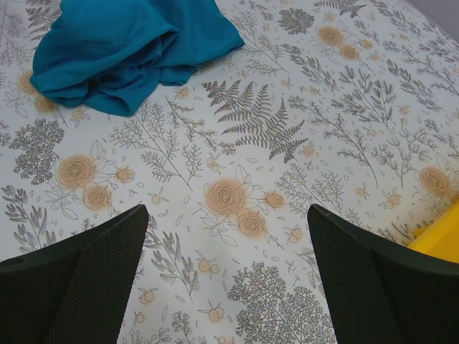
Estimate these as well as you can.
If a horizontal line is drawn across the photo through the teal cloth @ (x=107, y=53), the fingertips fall below it.
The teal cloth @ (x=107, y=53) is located 0.259 meters from the end effector's fingertips.
